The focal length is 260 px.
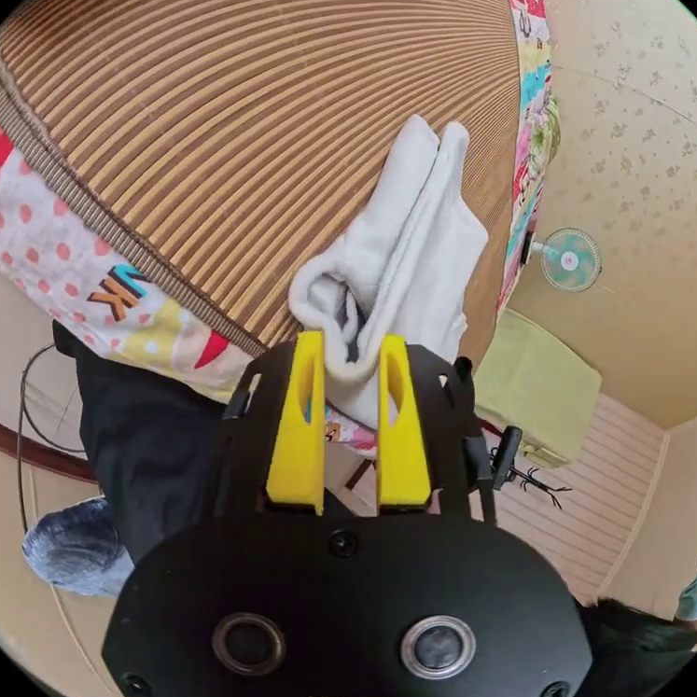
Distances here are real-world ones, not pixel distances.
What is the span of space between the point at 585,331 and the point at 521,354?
1.930ft

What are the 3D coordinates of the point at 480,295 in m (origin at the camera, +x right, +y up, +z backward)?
(0.374, 0.149, -0.680)

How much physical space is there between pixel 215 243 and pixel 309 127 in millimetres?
104

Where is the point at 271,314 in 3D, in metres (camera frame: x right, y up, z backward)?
(-0.059, 0.025, -0.194)

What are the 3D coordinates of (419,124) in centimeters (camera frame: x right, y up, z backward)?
(6.8, 21.8, -19.4)

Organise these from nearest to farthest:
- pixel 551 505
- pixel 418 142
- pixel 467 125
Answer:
1. pixel 418 142
2. pixel 467 125
3. pixel 551 505

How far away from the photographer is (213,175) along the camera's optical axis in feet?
0.385

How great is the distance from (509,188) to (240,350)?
787 mm

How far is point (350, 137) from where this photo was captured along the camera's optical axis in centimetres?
16.8

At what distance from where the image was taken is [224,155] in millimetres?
115

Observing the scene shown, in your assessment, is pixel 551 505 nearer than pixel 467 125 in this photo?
No

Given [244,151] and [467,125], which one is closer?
[244,151]

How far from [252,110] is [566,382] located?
2.519 m

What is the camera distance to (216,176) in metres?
0.119

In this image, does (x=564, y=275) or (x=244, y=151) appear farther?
(x=564, y=275)

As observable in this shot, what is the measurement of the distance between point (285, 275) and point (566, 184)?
5.200 ft

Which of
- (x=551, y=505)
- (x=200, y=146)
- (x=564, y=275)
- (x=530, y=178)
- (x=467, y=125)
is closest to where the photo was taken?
(x=200, y=146)

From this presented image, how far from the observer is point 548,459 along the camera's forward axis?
1706 mm

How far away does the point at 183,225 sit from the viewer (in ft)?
0.389

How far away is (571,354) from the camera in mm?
1783

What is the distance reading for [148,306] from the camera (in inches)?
5.02

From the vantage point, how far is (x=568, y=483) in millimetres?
1642

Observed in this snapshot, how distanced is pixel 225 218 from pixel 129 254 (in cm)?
6.0
